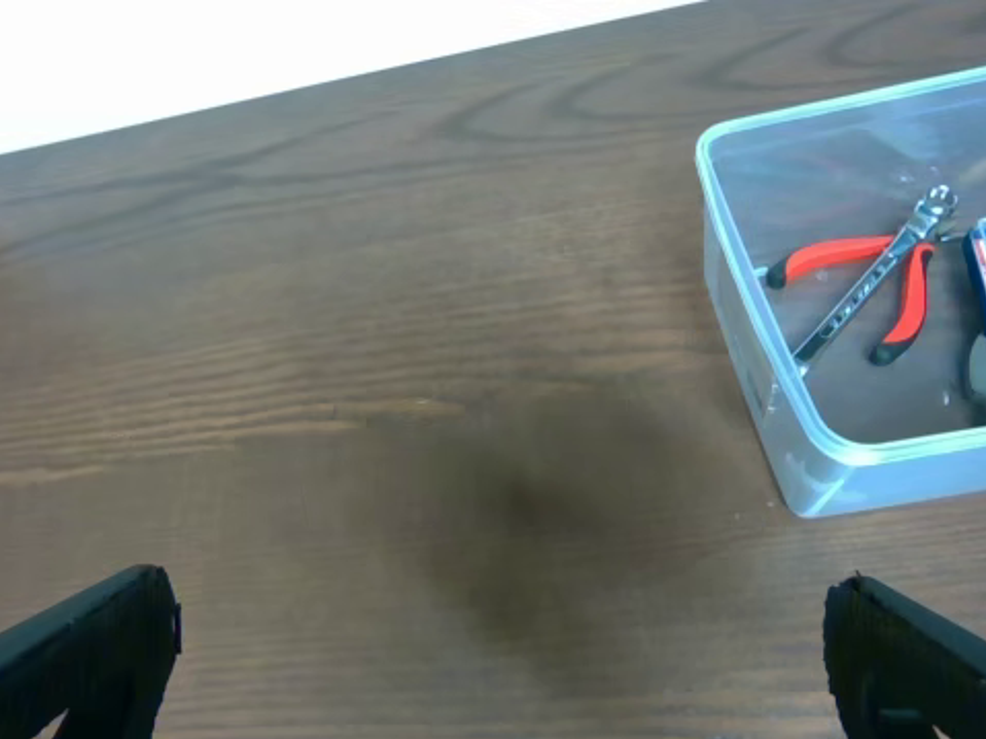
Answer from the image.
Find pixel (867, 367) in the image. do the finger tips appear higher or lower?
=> lower
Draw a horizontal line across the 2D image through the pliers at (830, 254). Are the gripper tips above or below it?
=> below
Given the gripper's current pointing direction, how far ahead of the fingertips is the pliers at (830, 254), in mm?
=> 302 millimetres
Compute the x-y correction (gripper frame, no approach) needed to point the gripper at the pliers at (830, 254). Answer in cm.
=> right: 18.7 centimetres, down: 3.5 centimetres
